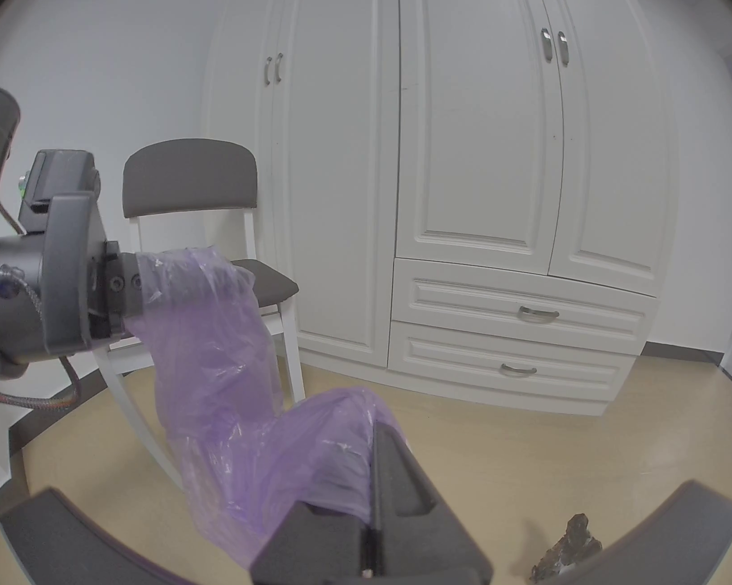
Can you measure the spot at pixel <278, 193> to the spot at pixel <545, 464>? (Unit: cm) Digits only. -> 110.1
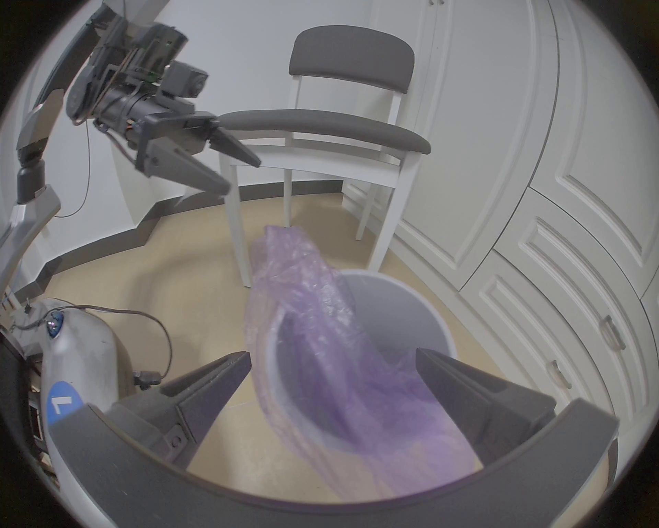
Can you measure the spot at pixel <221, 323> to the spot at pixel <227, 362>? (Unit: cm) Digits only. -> 42.7
